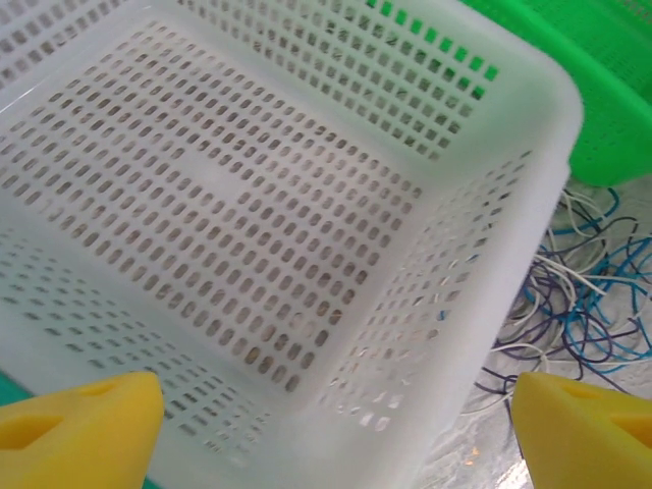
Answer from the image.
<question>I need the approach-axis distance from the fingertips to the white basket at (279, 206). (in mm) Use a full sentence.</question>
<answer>Ignoring sideways offset, the white basket at (279, 206) is ahead of the fingertips along the gripper's axis by 188 millimetres.</answer>
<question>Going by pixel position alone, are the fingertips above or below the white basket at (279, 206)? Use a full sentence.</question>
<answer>The fingertips appear below the white basket at (279, 206) in the frame.</answer>
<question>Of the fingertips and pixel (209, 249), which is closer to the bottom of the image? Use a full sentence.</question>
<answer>The fingertips are nearer the bottom of the image than pixel (209, 249).</answer>
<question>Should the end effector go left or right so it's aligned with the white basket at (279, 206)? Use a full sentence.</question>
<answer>Relative to my fingers, the white basket at (279, 206) is on my left.</answer>
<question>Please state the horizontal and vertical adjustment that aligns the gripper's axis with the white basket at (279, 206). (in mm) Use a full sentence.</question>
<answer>The alignment correction needed for the white basket at (279, 206) in the gripper's frame is 38 millimetres to the left and 22 millimetres down.</answer>
